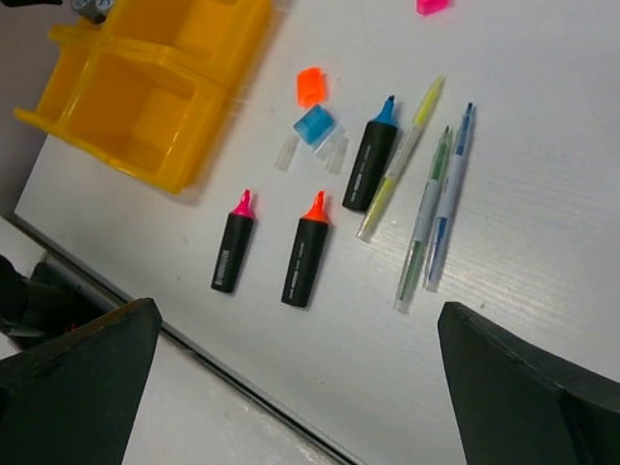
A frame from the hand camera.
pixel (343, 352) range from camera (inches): 14.9
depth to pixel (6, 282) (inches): 19.9
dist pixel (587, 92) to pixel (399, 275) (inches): 7.0
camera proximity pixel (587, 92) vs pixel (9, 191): pixel (587, 92)
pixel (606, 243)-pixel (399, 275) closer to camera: pixel (606, 243)
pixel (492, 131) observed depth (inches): 14.2
